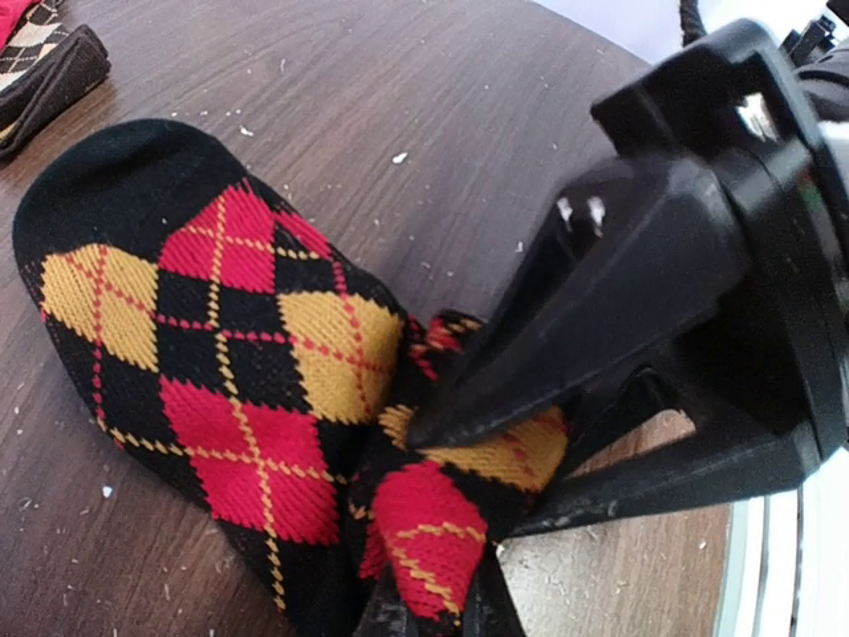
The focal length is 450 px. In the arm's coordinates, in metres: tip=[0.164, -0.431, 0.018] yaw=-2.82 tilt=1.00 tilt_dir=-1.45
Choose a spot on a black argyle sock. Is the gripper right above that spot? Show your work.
Black argyle sock: pixel (226, 360)
Where the gripper would land: (422, 560)
Error right in the image: about -0.054 m
Error up in the image: about 0.041 m
Image right, in the arm's axes = (cos(yaw), sin(yaw)) = (cos(-2.82), sin(-2.82)) = (-0.949, -0.316)
Image up, in the arm's axes = (-sin(yaw), cos(yaw)) = (0.316, -0.949)
Move = error right * image right + error up * image up = -0.054 * (-0.949, -0.316) + 0.041 * (0.316, -0.949) = (0.064, -0.022) m
New position = tip + move = (0.164, -0.431) + (0.064, -0.022) = (0.228, -0.453) m
Distance to move = sqrt(0.064^2 + (-0.022)^2) = 0.068 m
Lined up (within 0.02 m)? 0.068 >= 0.02, so no
